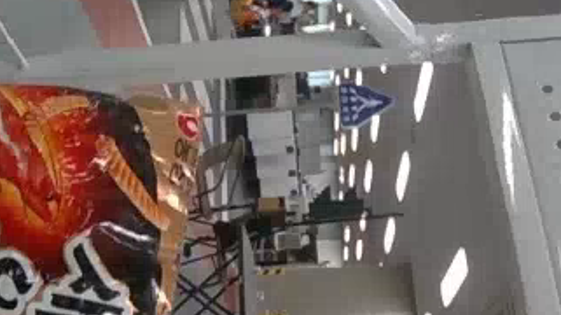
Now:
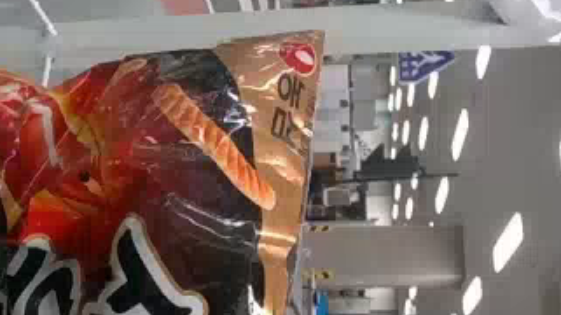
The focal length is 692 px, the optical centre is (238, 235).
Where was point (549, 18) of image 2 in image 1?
[413, 41]
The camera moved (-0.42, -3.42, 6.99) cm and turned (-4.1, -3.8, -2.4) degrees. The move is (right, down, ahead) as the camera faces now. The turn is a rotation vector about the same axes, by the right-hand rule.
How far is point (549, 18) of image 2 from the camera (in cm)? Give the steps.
Same point in image 1: (413, 41)
Lens distortion: small
With the camera's turn undone = (413, 41) rotated by (4.1, 3.8, 2.4) degrees = (477, -9)
Parallax in x = 477 - 549 = -72 px
Pixels from centre = 477 - 238 = 239 px
Depth = (focal length · move right - pixels from centre · move ahead) / parallax = (692 · (-0.42) - 239 · 6.99) / (-72) = (-290.64 - 1670.61) / (-72) = -1961.25 / (-72) = 27.2 cm
